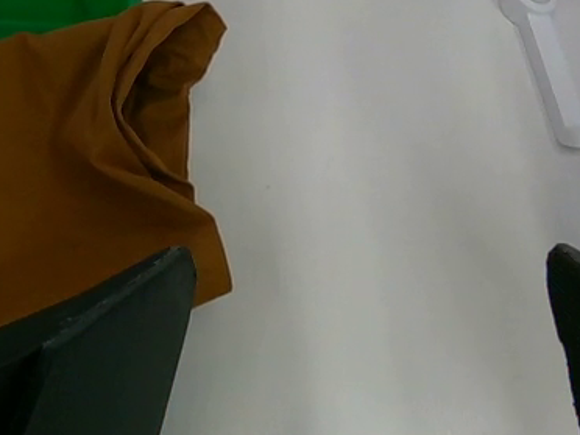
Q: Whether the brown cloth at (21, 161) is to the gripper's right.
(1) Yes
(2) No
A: 2
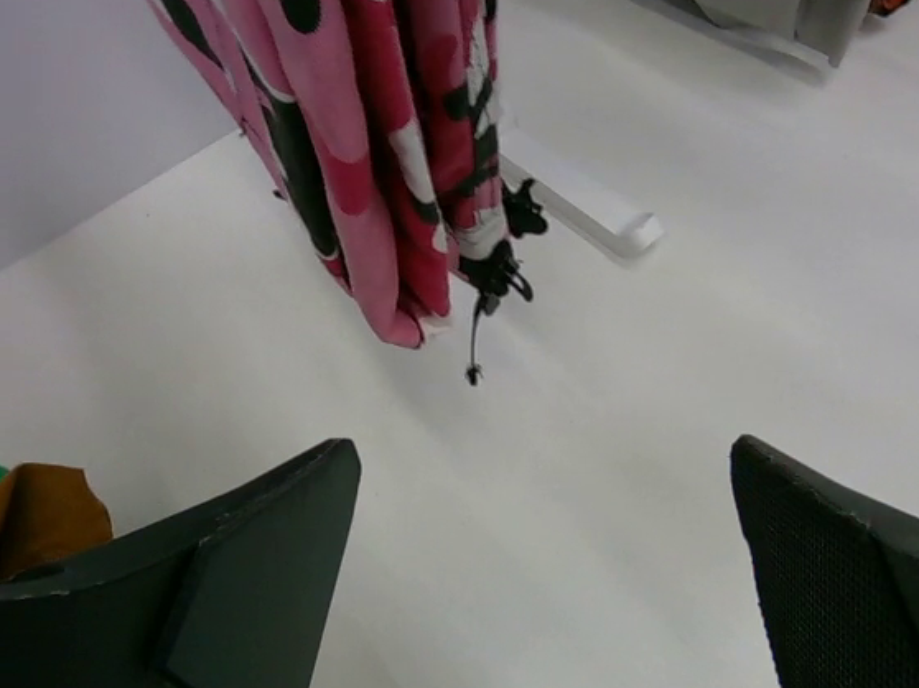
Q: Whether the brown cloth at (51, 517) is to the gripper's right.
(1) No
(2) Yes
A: 1
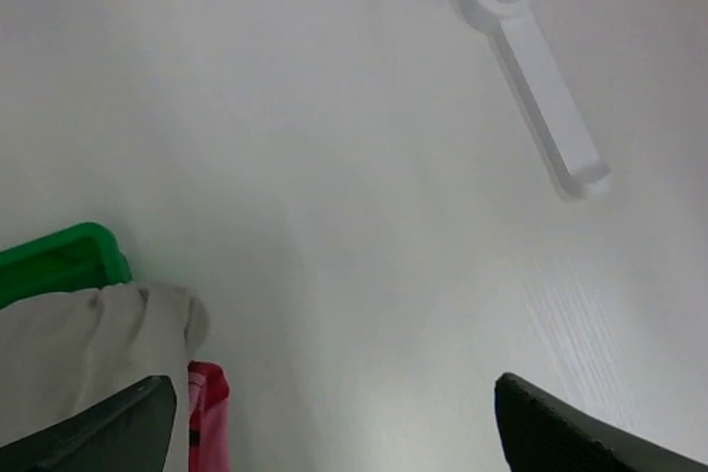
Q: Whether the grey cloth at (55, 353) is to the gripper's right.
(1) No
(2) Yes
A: 1
